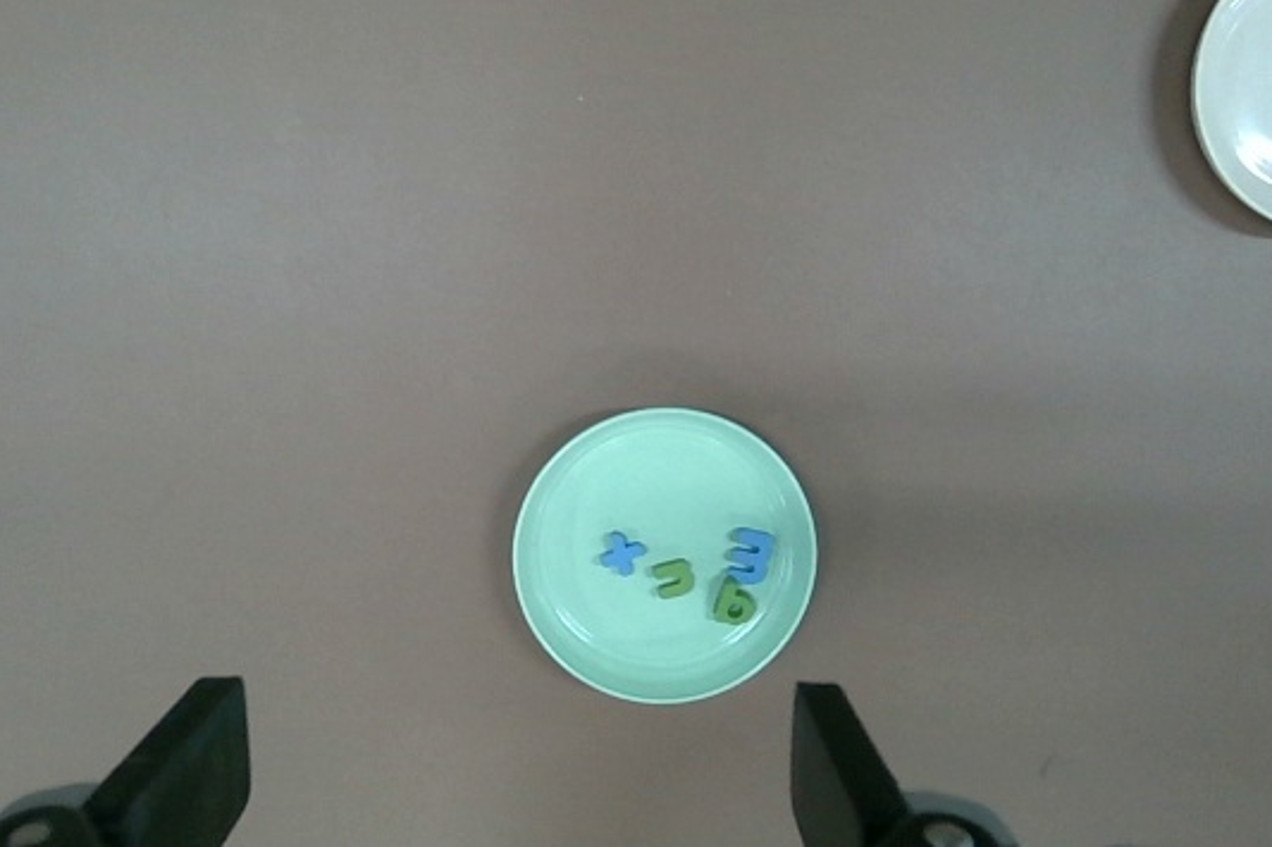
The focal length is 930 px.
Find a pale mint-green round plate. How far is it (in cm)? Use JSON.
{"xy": [674, 480], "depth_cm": 62.5}
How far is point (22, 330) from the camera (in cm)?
60.9
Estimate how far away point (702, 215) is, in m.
0.612
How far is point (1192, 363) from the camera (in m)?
0.630
